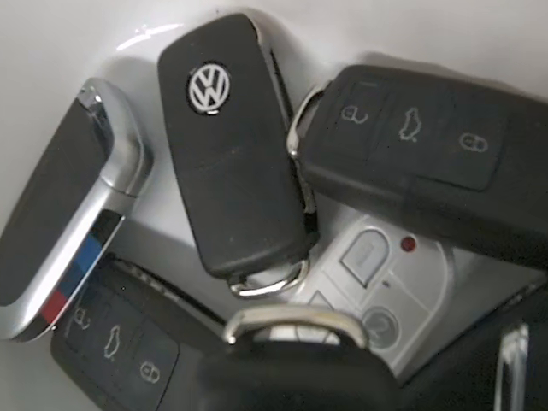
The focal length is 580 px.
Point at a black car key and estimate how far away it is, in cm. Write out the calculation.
Position in the image: (474, 165)
Opposite edges: (428, 235), (472, 84)
Size in pixels = √((472 − 428)² + (235 − 84)²) = 157 px
True size ≈ 3.3 cm
Depth = focal length × true size ÷ size in pixels = 580 × 3.3 ÷ 157 = 12.2 cm
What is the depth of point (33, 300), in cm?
15.3
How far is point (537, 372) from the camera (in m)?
0.103
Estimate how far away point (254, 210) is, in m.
0.144
